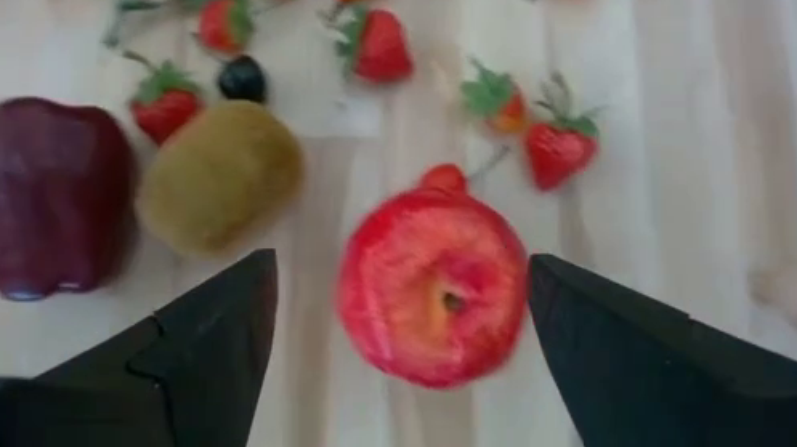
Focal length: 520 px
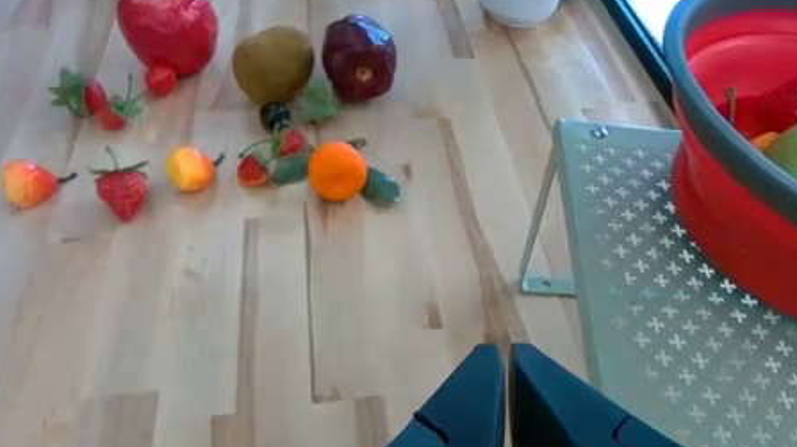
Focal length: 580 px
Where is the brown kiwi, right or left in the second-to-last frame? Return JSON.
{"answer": "left"}
